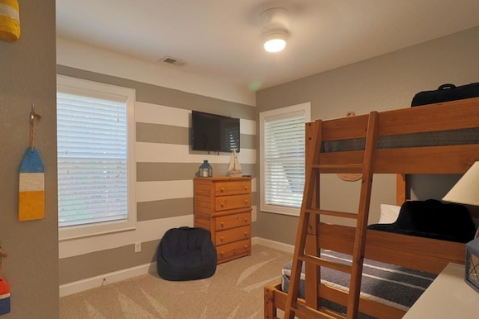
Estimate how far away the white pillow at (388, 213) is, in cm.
270.9
